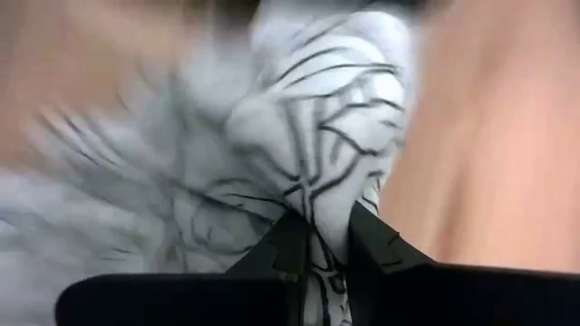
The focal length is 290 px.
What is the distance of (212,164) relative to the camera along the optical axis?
13.9cm

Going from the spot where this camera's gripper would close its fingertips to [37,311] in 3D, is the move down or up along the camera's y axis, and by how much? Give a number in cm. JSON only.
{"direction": "down", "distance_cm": 4.8}

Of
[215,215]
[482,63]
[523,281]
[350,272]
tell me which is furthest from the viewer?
[482,63]

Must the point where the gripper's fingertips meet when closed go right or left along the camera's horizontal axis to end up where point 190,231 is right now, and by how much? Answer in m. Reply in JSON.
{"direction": "left", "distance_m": 0.059}

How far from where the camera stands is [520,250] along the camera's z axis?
18.9 centimetres

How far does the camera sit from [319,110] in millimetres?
105

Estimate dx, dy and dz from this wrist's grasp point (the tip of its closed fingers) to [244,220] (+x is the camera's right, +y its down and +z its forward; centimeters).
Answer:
(-3.2, 0.6, 2.6)

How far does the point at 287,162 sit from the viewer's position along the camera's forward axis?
10.0 centimetres

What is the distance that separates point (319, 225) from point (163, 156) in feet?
0.319

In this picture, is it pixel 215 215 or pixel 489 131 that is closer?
pixel 215 215

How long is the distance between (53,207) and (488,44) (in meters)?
0.262

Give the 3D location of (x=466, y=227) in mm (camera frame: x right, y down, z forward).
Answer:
(110, 39, 184)

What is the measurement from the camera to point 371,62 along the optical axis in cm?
11.8

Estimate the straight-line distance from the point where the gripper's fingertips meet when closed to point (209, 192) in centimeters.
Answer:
5.8

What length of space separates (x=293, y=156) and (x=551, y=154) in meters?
0.193

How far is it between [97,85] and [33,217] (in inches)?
2.82

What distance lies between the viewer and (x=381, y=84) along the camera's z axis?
116 millimetres

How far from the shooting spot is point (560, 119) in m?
0.191

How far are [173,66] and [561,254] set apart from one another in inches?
10.60

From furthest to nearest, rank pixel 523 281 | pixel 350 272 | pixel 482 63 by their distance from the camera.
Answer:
pixel 482 63, pixel 350 272, pixel 523 281

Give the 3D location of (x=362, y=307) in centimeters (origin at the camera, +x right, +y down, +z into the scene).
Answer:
(1.5, 3.0, 6.2)

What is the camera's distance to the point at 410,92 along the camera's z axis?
178 millimetres

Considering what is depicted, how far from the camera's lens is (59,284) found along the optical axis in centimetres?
13.6

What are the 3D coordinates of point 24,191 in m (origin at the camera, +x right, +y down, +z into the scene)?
(-0.129, 0.013, 0.140)

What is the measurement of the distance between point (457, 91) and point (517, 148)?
5.5 centimetres

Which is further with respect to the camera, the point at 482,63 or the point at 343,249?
the point at 482,63

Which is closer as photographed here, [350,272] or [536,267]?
[350,272]
